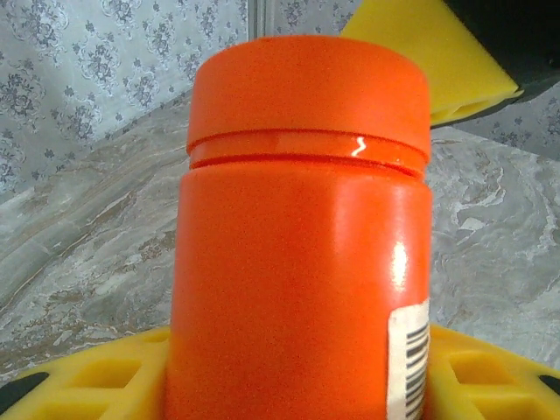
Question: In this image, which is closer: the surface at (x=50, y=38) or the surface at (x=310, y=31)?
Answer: The surface at (x=50, y=38).

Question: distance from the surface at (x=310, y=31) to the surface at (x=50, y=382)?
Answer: About 75.0 cm.

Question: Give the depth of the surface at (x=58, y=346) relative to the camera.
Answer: About 29.5 cm.

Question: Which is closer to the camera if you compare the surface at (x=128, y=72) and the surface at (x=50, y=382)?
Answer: The surface at (x=50, y=382).

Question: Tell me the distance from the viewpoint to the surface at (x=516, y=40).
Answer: About 10.2 cm.

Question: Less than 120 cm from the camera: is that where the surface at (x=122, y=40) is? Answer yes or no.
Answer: Yes.

